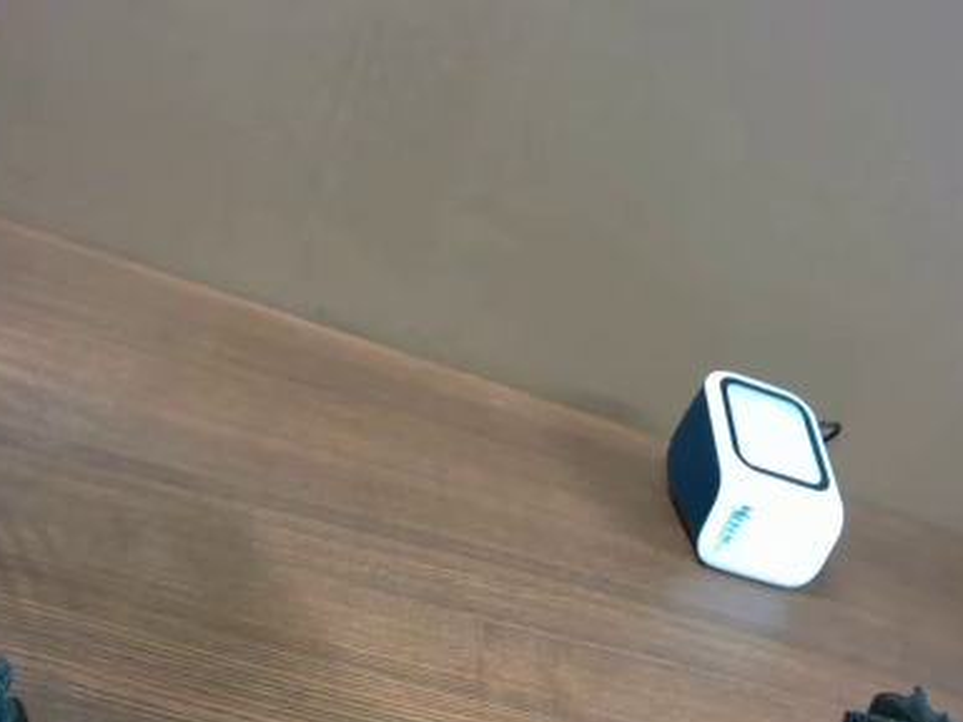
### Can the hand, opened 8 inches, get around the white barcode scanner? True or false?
true

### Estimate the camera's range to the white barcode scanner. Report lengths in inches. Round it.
around 19 inches

